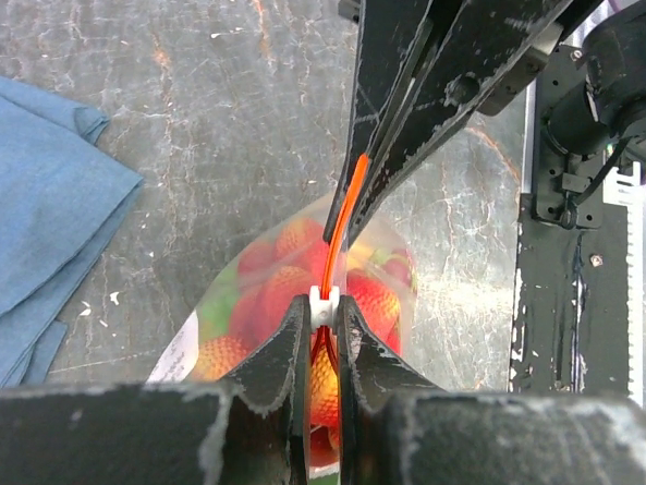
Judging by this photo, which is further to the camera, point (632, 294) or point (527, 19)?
point (632, 294)

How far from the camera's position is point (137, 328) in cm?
35.3

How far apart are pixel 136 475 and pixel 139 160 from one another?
15.64 inches

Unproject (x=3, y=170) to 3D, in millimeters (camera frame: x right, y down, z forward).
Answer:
(-268, -60, 358)

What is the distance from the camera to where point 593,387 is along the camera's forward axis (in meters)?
0.37

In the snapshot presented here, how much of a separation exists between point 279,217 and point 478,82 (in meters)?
0.28

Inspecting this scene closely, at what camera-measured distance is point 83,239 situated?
352 mm

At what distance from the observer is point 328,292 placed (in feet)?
0.44

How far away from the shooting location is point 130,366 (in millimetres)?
346

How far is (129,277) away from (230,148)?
145 mm

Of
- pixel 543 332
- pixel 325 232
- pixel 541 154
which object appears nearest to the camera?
pixel 325 232

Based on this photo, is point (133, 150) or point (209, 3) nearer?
point (133, 150)

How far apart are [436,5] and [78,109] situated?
364 millimetres

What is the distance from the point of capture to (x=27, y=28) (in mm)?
404

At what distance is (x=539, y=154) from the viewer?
41.5 cm

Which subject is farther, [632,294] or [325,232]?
[632,294]

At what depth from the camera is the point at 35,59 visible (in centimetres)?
39.8

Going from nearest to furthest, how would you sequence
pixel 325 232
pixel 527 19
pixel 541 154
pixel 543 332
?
pixel 527 19 < pixel 325 232 < pixel 543 332 < pixel 541 154

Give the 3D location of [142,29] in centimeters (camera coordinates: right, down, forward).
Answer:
(-17.6, -20.6, 41.5)

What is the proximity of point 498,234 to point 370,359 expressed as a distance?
351 mm

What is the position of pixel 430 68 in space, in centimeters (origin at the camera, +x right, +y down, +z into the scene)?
(3.0, -4.8, 11.6)

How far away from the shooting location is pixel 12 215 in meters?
0.35

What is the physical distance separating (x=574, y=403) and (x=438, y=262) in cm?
36.8
